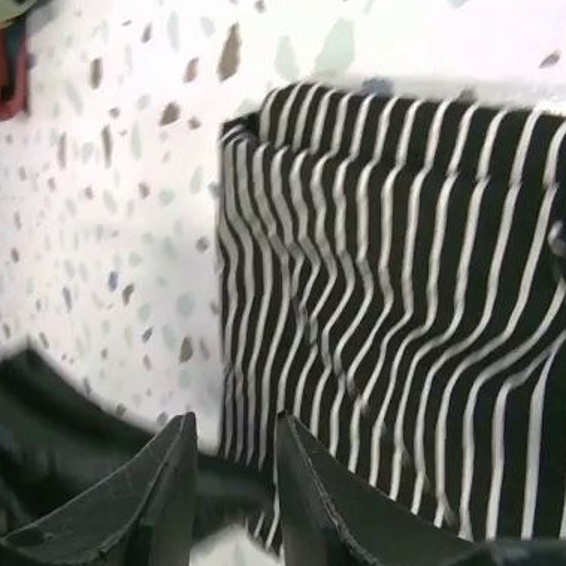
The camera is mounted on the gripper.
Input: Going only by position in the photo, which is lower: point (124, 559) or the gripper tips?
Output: Point (124, 559)
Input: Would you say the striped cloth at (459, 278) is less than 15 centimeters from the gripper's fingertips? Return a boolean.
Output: True
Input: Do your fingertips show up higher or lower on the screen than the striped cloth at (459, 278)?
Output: Lower
